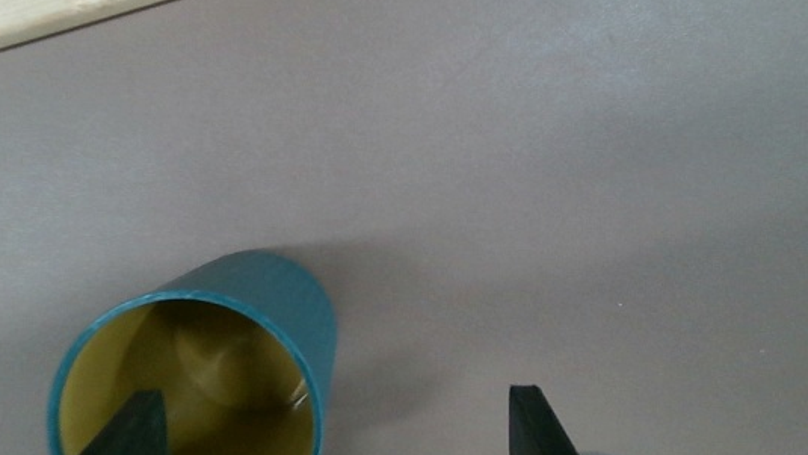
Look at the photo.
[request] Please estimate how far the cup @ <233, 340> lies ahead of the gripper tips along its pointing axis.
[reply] about 9.9 centimetres
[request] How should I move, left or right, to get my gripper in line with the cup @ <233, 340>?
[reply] left
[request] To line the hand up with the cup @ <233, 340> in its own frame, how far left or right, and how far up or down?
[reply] left by 5.3 centimetres and down by 2.2 centimetres
